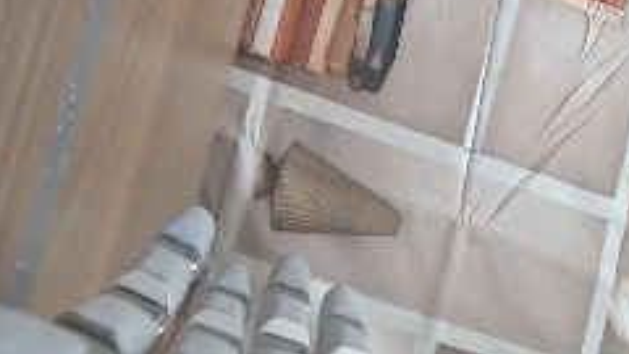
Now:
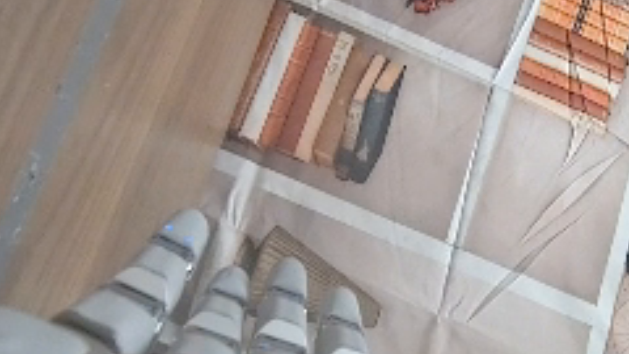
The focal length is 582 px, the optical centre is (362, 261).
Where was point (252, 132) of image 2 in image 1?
[264, 47]
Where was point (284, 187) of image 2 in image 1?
[299, 101]
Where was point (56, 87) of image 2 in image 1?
[83, 15]
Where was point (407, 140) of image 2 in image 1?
[419, 44]
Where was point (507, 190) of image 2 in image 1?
[522, 88]
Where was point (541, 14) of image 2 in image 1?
out of view
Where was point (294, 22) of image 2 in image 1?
out of view
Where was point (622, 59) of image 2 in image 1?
out of view
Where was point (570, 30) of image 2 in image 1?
out of view
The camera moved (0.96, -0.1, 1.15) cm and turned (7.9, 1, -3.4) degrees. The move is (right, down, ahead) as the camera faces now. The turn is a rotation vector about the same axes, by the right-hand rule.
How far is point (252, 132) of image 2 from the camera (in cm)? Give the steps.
Match in image 1: (264, 47)
Lens distortion: small, but non-square pixels can throw off triangulation
Depth by eye ≈ 53.1 cm
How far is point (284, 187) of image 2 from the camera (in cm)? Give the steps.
Match in image 1: (299, 101)
Lens distortion: small, but non-square pixels can throw off triangulation
Depth by eye ≈ 52.8 cm
